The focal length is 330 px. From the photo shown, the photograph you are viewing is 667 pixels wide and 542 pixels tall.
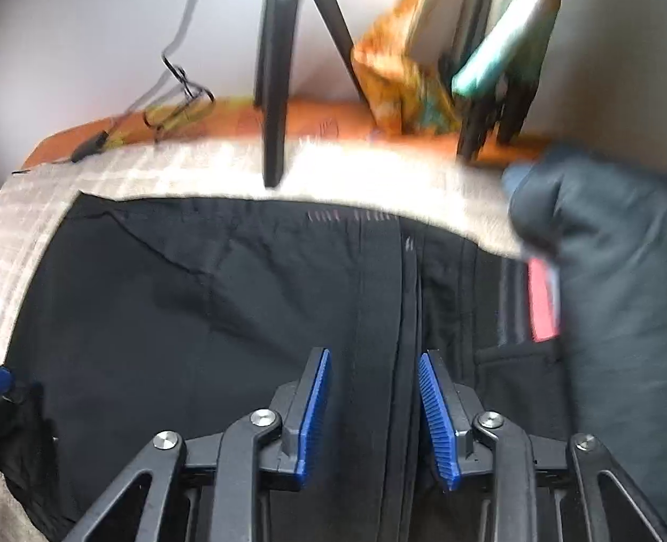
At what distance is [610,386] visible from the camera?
7.5cm

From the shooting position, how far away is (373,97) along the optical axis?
0.24 metres

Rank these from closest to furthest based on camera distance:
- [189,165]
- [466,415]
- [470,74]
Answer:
1. [466,415]
2. [470,74]
3. [189,165]

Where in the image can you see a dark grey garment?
[659, 327]

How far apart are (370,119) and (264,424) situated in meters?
0.27

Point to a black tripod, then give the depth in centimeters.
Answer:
(280,76), 19.2 centimeters

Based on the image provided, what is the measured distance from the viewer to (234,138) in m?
0.27

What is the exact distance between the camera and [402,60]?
0.679 feet

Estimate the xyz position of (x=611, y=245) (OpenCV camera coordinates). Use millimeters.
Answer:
(103, -9, 91)

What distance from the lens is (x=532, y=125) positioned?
0.882ft

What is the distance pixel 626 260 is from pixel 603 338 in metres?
0.03

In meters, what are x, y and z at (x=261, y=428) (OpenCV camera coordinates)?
(-0.019, 0.039, 0.075)

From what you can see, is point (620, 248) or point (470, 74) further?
point (470, 74)

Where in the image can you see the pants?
(217,305)

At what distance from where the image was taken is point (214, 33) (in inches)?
9.85

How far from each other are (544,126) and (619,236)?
0.806 ft

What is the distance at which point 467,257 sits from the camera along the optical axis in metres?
0.15

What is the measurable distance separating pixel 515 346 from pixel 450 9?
23.6 centimetres

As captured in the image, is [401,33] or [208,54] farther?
[208,54]

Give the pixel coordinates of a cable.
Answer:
[177, 72]

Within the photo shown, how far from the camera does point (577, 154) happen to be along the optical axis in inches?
6.20
